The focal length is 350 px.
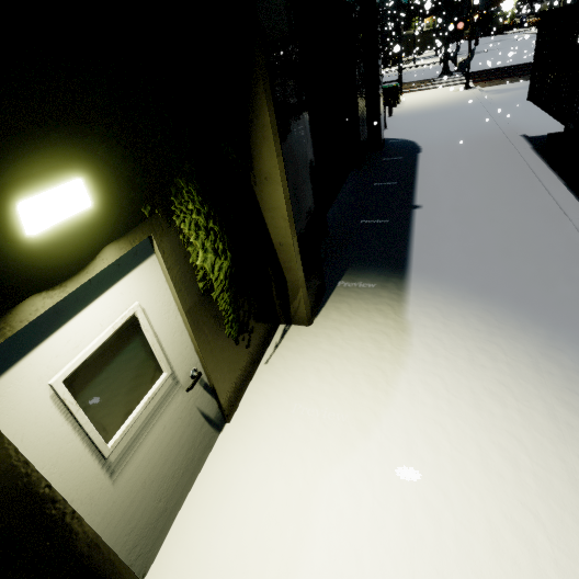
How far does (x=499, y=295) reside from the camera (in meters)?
5.09

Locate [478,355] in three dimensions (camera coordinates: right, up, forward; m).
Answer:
(2.26, -0.78, 4.27)

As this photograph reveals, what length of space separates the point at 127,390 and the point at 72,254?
3.77 feet

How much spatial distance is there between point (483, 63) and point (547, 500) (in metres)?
45.7

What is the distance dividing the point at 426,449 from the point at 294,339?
2.17 m

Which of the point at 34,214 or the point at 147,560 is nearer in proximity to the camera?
the point at 34,214

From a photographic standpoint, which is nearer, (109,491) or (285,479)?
(109,491)

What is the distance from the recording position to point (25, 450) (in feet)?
6.60

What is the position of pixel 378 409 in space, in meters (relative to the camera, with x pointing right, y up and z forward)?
(0.97, -1.29, 3.89)

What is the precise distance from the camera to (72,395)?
89.9 inches

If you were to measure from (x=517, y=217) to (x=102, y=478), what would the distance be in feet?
25.4

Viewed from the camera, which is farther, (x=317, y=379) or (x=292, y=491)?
(x=317, y=379)

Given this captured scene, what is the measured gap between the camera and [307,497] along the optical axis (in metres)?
3.28

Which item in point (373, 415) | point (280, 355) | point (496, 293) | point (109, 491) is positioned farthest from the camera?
point (496, 293)

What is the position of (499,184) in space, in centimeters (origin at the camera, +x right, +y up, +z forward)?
(503, 253, 837)

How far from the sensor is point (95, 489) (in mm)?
2476

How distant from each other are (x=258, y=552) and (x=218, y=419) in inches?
51.4

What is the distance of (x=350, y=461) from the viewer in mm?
3497

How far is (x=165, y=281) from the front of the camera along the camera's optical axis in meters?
3.01

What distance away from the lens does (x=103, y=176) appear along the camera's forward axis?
2.31 m

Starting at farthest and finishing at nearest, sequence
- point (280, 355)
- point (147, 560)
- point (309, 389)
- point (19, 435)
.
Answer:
1. point (280, 355)
2. point (309, 389)
3. point (147, 560)
4. point (19, 435)

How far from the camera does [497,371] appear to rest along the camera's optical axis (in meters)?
4.03

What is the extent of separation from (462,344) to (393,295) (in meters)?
1.33
